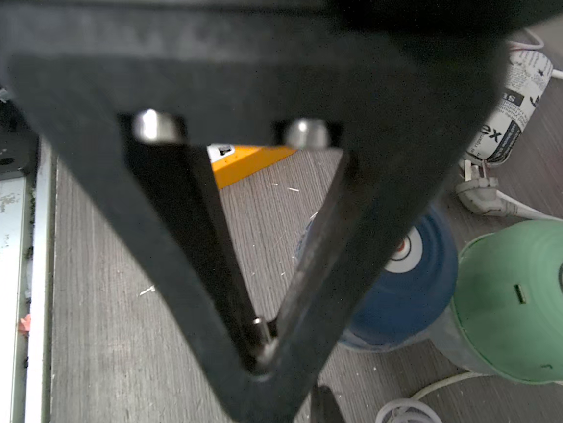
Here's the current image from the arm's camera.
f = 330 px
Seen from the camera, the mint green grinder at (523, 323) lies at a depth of 0.16 meters.
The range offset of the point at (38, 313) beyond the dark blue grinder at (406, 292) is 0.11 meters.
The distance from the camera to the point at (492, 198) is 0.27 meters.
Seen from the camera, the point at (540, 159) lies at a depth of 0.32 meters.
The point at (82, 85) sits 0.05 meters from the camera.
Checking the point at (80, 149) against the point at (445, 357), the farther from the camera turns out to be the point at (445, 357).
